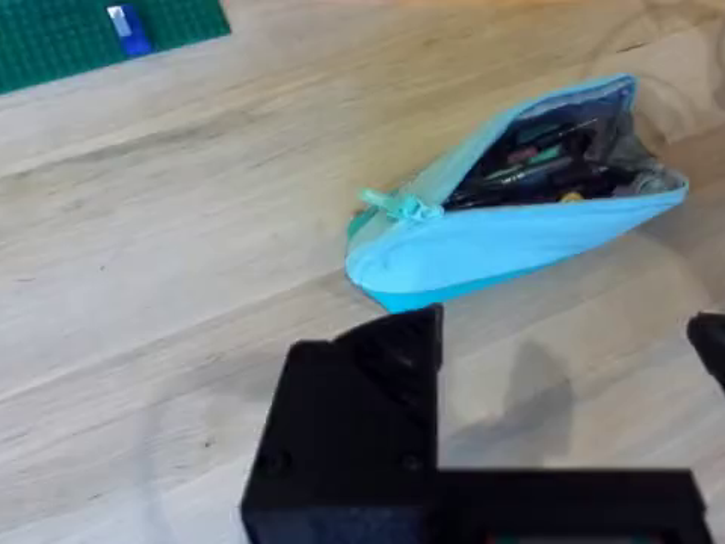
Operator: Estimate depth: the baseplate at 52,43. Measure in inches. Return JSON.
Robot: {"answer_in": 14.8}
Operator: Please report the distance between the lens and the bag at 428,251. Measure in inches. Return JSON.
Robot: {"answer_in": 13.3}
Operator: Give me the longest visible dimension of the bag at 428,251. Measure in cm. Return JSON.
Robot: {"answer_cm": 23.0}
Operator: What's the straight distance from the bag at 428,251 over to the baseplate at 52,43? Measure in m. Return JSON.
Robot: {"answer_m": 0.297}
